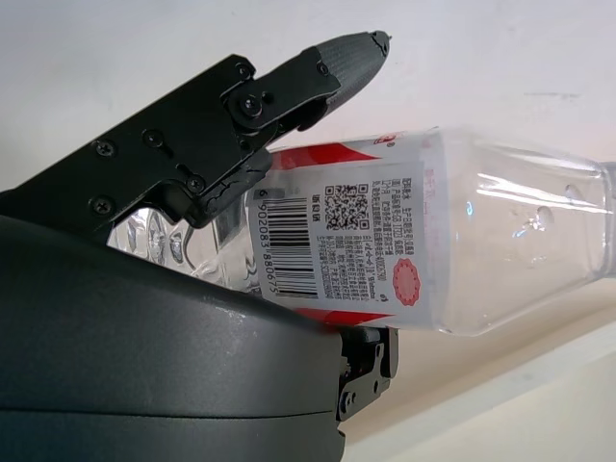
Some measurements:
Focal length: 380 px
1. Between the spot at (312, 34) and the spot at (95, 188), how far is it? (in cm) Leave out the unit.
19.4
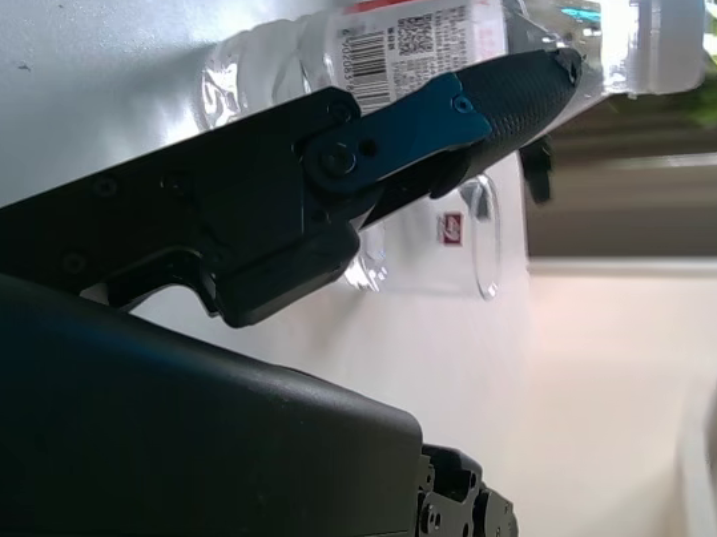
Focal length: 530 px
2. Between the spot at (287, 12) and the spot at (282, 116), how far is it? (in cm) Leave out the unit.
19.1
